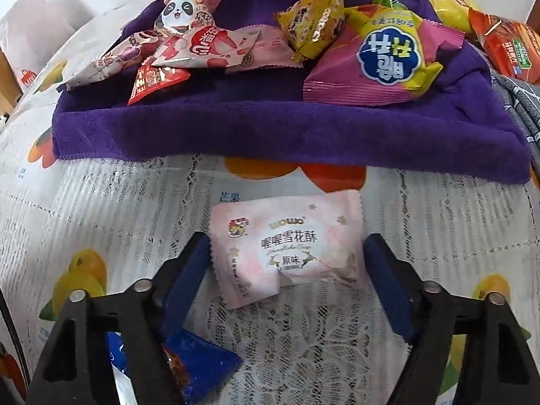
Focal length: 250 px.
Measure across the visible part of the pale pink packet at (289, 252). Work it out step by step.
True size ≈ 4.2 cm
Edge pixels: (282, 196), (293, 285)
Size in the image = sqrt((293 - 282)^2 + (285 - 196)^2) = 90 px
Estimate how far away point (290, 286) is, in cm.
10.8
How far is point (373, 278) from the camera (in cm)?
9.5
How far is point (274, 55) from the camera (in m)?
0.16
